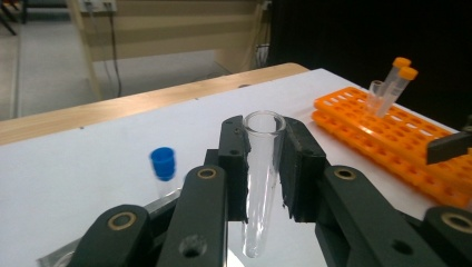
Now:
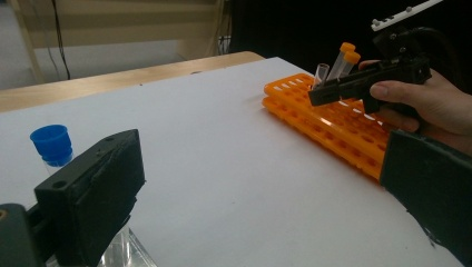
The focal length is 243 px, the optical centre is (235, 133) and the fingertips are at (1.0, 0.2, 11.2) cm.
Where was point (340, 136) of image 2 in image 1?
[394, 152]
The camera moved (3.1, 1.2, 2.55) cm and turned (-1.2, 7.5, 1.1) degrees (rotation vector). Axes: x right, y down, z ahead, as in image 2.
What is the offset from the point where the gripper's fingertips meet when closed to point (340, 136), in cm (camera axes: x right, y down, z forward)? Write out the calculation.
Same point in image 1: (394, 152)
Lens distortion: small, but there's too little parallax to triangulate reliably
Depth ≈ 33.6 cm
Right of the camera = (x − centre x) × depth / focal length = (340 − 235) × 33.6 / 243 = 14.5 cm
Down from the camera = (y − centre y) × depth / focal length = (136 − 133) × 33.6 / 243 = 0.4 cm
Offset = (right, down, depth) − fingertips = (14.5, 0.4, 33.6) − (1.0, 0.2, 11.2) = (13.5, 0.2, 22.4) cm
Between the fingers? no
